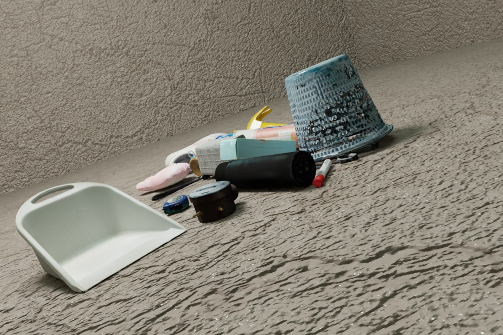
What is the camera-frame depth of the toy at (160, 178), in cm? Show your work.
Opposite edges: (137, 190), (189, 165)
Real size across the view ≈ 16.4 cm
Size in the image = √((189 − 137)² + (190 − 165)²) = 58 px
Focal length ≈ 460 px
Depth = focal length × real size ÷ size in the image = 460 × 16.4 ÷ 58 = 130.1 cm
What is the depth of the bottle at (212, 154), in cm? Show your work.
Opposite edges: (226, 133), (198, 175)
Real size across the view ≈ 14.8 cm
Size in the image = √((226 − 198)² + (175 − 133)²) = 50 px
Depth = focal length × real size ÷ size in the image = 460 × 14.8 ÷ 50 = 136.2 cm
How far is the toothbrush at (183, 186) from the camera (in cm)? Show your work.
Opposite edges: (151, 199), (208, 175)
Real size across the view ≈ 16.3 cm
Size in the image = √((208 − 151)² + (199 − 175)²) = 62 px
Depth = focal length × real size ÷ size in the image = 460 × 16.3 ÷ 62 = 120.9 cm
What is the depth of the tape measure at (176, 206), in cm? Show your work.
Opposite edges: (163, 210), (188, 199)
Real size across the view ≈ 6.0 cm
Size in the image = √((188 − 163)² + (210 − 199)²) = 27 px
Depth = focal length × real size ÷ size in the image = 460 × 6.0 ÷ 27 = 102.2 cm
